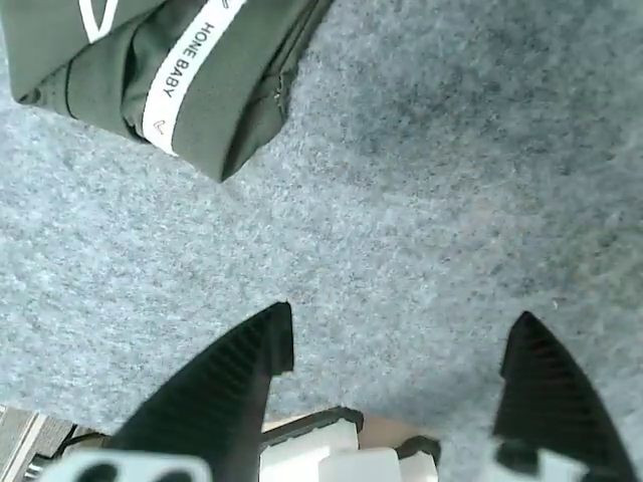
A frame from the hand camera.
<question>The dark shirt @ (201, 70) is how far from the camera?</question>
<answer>13.8 cm</answer>
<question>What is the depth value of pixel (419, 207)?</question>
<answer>18.7 cm</answer>
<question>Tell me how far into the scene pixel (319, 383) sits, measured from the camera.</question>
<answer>23.0 cm</answer>
